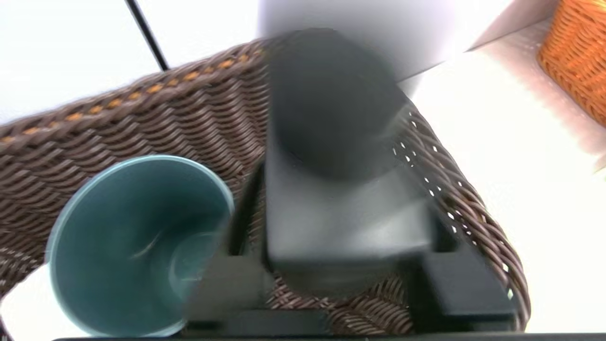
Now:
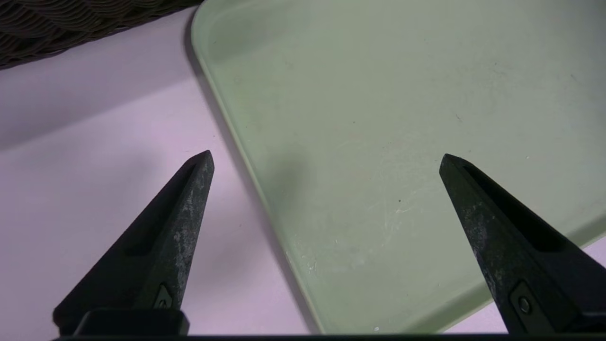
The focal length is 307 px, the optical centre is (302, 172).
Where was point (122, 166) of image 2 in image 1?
out of view
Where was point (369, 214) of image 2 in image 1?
out of view
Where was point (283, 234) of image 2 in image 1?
out of view
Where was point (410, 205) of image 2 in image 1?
out of view
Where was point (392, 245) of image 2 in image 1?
out of view
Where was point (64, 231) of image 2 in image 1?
out of view
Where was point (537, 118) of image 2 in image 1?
out of view
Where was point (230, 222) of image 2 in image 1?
out of view
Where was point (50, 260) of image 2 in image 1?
out of view
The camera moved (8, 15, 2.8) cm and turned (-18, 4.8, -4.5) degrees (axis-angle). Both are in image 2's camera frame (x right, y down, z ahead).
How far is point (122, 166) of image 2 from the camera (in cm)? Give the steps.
Same point in image 1: out of view, so can't triangulate
Depth ≈ 19.9 cm
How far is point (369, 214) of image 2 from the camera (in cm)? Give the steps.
Same point in image 1: out of view, so can't triangulate
Depth ≈ 21.5 cm
